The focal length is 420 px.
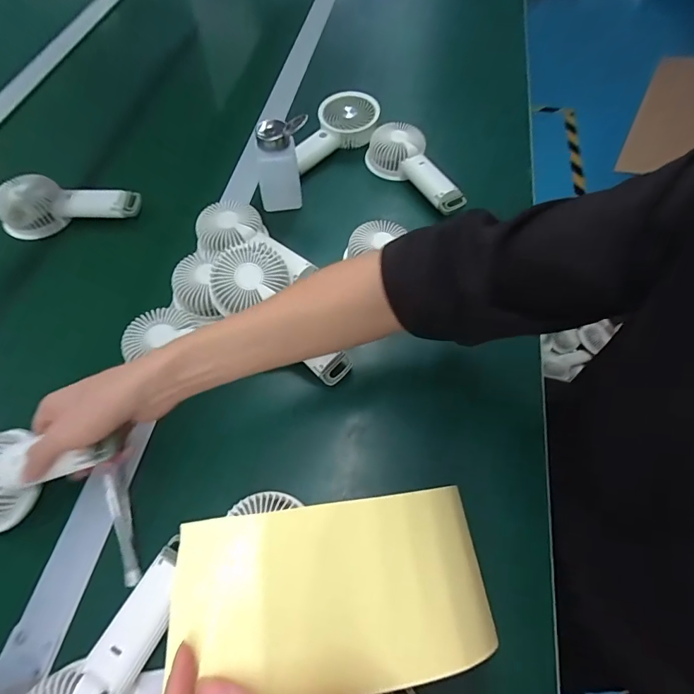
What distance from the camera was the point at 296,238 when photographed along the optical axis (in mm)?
567

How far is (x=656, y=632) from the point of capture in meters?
0.28

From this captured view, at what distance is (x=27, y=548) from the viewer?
0.78 metres

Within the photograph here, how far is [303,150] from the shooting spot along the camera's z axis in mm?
608

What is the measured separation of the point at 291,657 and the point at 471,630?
0.420 ft

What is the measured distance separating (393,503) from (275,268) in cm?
26.4

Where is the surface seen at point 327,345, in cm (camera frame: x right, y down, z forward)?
(-1.7, -0.2, 36.9)

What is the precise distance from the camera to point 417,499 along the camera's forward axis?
29.8 cm

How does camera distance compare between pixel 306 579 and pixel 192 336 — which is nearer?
pixel 306 579

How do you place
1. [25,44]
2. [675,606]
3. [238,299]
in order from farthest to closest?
1. [25,44]
2. [238,299]
3. [675,606]

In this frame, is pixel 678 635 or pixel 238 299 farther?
pixel 238 299

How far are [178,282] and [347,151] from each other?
1.081 ft

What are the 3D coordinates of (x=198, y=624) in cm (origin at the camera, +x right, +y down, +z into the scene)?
(-8.4, 15.6, 23.7)

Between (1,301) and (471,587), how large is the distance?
737 mm

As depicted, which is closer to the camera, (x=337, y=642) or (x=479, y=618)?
(x=337, y=642)

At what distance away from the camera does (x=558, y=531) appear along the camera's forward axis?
0.33m

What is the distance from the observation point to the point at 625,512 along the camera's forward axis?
31.6 cm

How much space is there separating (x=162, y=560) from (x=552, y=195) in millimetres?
2214

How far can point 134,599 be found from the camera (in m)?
0.33

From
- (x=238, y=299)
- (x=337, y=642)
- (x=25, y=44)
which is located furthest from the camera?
(x=25, y=44)

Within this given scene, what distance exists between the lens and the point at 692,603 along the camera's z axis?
279 mm

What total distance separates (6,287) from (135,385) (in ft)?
1.55

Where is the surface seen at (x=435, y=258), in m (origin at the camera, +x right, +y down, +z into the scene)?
(0.068, -0.069, 0.324)
